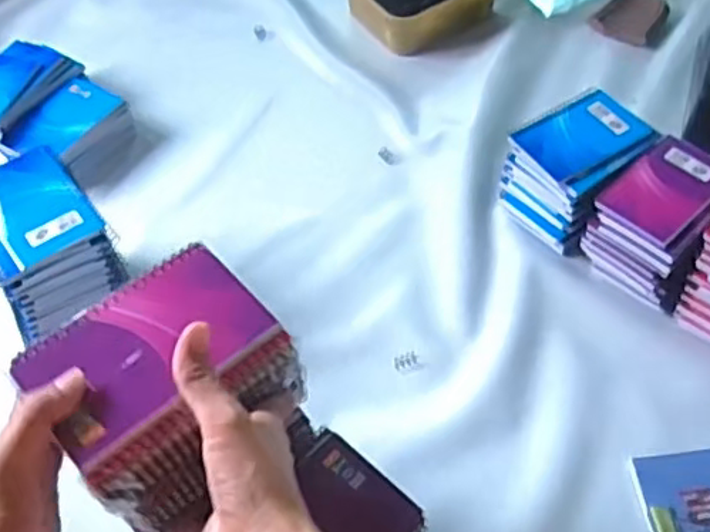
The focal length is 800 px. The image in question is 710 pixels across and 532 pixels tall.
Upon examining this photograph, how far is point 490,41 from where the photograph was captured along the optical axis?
1.168m

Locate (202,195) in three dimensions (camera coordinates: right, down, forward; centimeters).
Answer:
(-19.1, -8.9, 101.1)

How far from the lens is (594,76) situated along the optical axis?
3.660ft

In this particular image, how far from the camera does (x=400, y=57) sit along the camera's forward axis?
1165 mm

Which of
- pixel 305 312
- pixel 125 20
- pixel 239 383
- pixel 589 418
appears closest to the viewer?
pixel 239 383

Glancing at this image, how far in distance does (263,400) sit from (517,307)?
0.467m

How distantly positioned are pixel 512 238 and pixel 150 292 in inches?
21.85

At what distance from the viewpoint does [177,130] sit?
109.7cm

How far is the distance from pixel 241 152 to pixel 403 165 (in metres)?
0.217

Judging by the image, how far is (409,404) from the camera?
2.664ft

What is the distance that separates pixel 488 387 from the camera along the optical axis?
826 mm

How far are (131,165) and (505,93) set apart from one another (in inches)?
20.11

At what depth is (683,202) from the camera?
2.659ft

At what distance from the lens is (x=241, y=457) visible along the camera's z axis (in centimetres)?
36.7

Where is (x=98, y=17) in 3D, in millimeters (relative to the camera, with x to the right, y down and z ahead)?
(-399, -388, 1256)

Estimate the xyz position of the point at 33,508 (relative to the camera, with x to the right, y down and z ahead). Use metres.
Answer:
(-0.168, 0.127, 0.424)

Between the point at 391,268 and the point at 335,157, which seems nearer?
the point at 391,268

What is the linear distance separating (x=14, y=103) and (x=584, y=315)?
0.747 m

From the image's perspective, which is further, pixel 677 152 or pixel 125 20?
pixel 125 20

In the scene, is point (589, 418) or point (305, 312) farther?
point (305, 312)

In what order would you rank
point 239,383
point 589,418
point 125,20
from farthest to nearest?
point 125,20
point 589,418
point 239,383

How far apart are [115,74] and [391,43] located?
0.403m

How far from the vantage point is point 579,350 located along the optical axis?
84.5 centimetres
